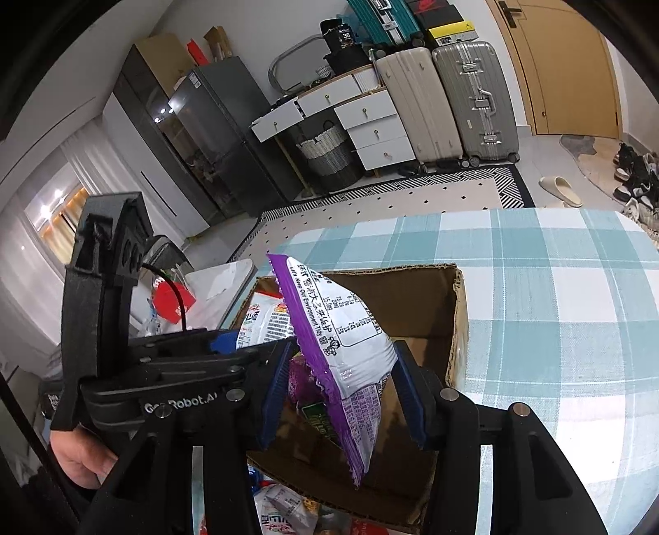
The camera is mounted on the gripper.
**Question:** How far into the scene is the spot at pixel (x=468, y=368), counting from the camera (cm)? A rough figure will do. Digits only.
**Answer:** 21

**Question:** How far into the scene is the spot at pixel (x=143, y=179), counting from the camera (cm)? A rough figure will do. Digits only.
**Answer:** 255

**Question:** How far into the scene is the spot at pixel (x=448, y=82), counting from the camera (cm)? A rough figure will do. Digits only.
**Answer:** 101

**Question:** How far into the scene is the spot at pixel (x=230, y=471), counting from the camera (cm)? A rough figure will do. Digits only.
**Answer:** 5

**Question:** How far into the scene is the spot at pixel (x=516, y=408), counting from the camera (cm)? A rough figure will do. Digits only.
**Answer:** 6

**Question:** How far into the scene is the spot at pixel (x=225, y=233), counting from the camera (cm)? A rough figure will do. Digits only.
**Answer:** 280

